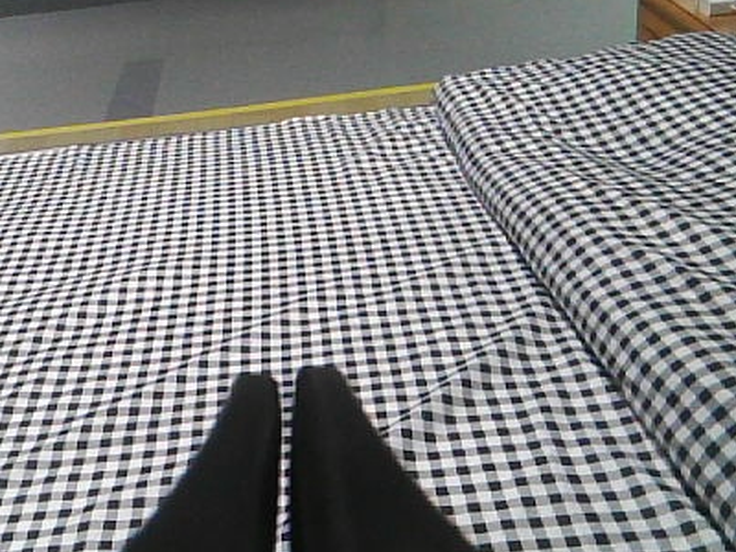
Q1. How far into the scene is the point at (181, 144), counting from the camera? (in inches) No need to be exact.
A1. Maybe 57 in.

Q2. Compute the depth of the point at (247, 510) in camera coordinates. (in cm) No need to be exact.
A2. The camera is 8 cm from the point at (247, 510).

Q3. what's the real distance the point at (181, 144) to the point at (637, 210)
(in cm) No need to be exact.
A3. Roughly 77 cm.

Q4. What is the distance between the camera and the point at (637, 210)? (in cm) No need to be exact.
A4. About 97 cm.

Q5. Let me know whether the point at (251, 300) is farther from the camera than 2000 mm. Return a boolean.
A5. False

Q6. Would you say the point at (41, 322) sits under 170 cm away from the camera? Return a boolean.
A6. True

